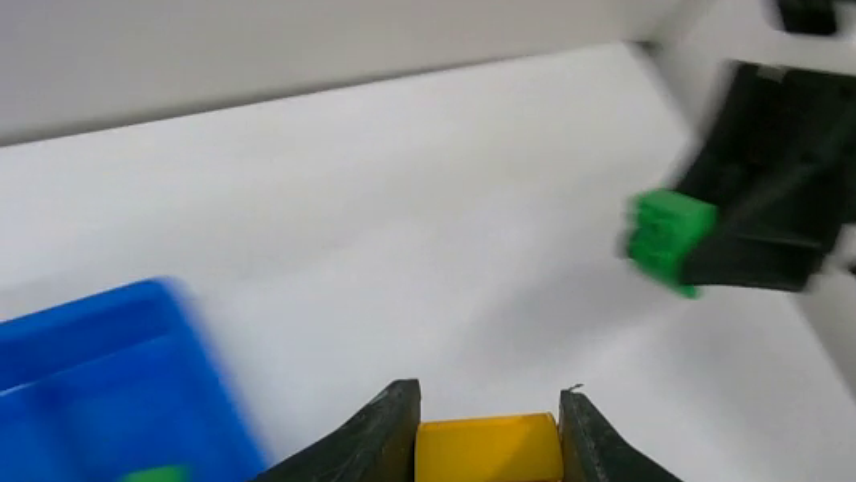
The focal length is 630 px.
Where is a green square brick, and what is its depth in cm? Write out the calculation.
Location: (672, 220)
Edges: (658, 280), (680, 193)
Span in the image = sqrt((680 - 658)**2 + (280 - 193)**2) = 90 px
True span ~ 4.1 cm
Distance from the camera = focal length * true span / span in the image = 630 * 4.1 / 90 = 28.7 cm
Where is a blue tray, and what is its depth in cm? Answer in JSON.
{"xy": [119, 421], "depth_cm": 40.8}
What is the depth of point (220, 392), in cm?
37.1
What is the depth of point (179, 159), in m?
0.490
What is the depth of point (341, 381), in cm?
49.2
